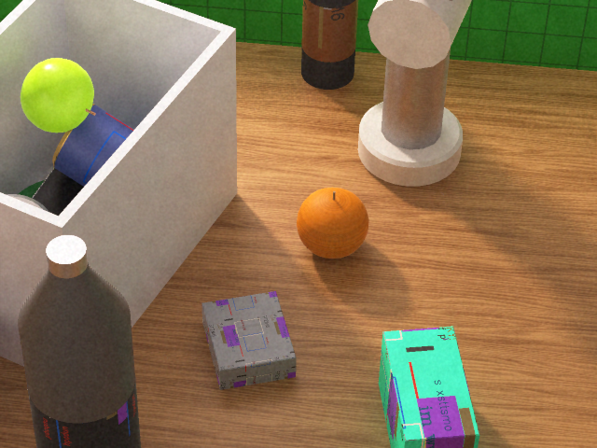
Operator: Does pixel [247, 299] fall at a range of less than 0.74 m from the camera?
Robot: No.
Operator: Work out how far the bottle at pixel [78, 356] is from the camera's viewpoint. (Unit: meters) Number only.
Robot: 1.27
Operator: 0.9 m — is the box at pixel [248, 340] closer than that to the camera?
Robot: No.
